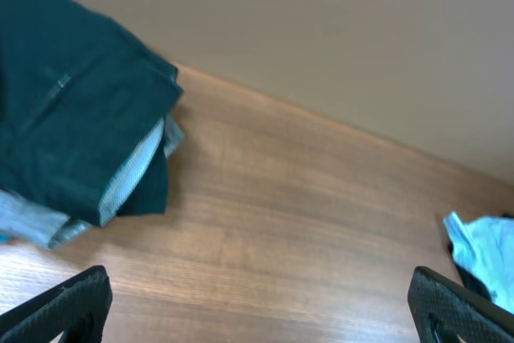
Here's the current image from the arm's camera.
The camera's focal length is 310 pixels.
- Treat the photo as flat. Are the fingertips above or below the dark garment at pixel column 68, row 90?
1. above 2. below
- 2
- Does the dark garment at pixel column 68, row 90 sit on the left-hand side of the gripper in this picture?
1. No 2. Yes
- 2
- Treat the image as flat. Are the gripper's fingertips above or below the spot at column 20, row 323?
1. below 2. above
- 2
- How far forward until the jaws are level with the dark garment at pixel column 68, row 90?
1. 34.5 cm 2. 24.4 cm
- 2
